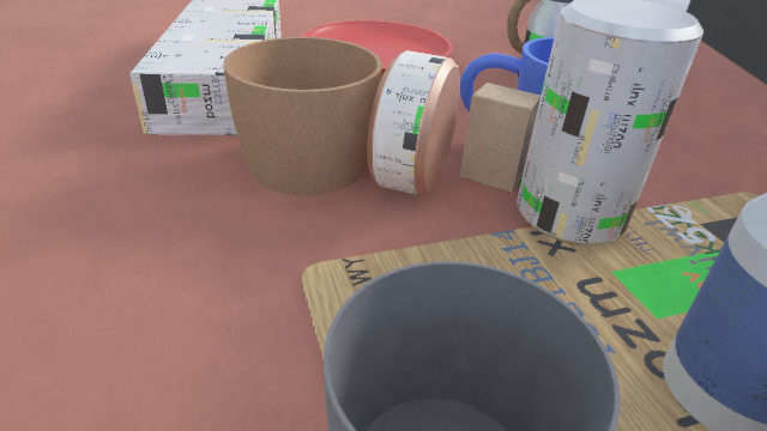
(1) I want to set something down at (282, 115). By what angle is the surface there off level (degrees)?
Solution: 88
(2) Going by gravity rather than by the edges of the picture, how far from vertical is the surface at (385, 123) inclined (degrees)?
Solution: 22
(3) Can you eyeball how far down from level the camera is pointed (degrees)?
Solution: 35
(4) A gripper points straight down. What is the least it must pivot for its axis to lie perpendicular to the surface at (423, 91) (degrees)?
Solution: 39
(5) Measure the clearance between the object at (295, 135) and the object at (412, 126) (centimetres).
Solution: 0.7
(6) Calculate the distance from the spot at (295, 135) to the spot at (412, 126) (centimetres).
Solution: 6.8
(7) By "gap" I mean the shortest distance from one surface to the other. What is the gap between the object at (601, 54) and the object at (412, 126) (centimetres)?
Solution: 5.2
